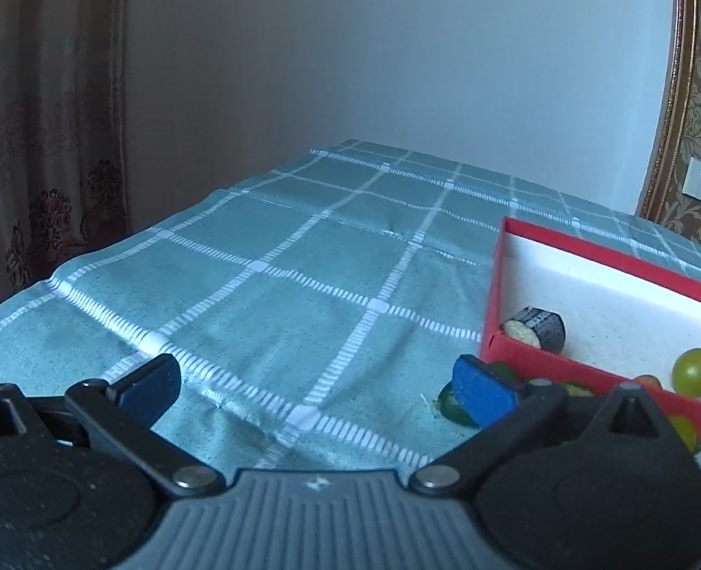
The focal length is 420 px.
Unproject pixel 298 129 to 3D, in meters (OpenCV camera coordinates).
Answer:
(-0.108, -0.331, 0.838)

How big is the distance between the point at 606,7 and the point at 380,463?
96.0 centimetres

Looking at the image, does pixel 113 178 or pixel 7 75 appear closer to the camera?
pixel 7 75

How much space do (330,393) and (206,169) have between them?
834mm

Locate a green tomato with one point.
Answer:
(694, 370)

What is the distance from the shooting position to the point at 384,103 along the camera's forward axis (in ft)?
2.61

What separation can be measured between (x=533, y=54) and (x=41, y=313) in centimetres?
90.3

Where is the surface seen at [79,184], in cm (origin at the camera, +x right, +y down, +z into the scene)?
(-59.8, -21.6, 75.8)

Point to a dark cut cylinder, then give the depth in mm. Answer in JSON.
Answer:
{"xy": [538, 330], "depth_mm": 202}

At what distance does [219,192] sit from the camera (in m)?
0.39

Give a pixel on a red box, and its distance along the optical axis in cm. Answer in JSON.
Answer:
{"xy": [607, 382], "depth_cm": 17.6}

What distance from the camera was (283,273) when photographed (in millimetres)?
282

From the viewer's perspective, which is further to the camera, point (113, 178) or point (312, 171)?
point (113, 178)

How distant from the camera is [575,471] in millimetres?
59

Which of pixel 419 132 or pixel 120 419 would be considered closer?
pixel 120 419

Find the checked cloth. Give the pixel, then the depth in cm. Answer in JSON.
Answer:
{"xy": [273, 266], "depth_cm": 28.9}

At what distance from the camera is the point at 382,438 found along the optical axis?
17.5 cm

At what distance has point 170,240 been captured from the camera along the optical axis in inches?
11.84

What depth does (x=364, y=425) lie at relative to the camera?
7.08 inches

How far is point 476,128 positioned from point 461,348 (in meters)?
0.69

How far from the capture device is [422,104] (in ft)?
2.58
